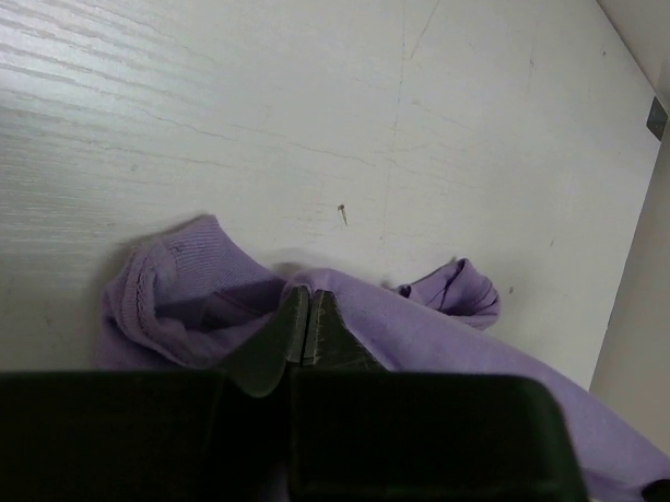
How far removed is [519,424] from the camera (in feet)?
0.10

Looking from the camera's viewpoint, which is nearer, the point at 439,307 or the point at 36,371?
the point at 36,371

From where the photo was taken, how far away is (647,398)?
0.61 metres

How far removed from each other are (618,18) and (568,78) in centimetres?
7.6

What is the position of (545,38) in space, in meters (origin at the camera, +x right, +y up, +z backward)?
(0.133, 0.134, -0.270)

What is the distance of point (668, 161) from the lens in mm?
596

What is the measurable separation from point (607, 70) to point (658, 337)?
428mm

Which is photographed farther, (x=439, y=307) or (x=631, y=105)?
(x=631, y=105)

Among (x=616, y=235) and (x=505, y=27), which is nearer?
(x=505, y=27)

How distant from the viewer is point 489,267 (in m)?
0.29

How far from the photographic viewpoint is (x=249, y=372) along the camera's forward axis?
77mm

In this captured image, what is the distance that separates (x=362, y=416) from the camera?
3.1 centimetres

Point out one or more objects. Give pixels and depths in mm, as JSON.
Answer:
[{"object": "lavender t-shirt", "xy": [184, 280], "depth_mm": 131}]

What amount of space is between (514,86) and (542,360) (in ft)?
0.95

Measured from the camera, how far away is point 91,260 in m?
0.12

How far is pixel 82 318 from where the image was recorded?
4.61 inches

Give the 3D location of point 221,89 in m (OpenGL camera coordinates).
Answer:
(-0.035, 0.049, -0.129)

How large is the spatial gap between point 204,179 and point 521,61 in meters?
0.22
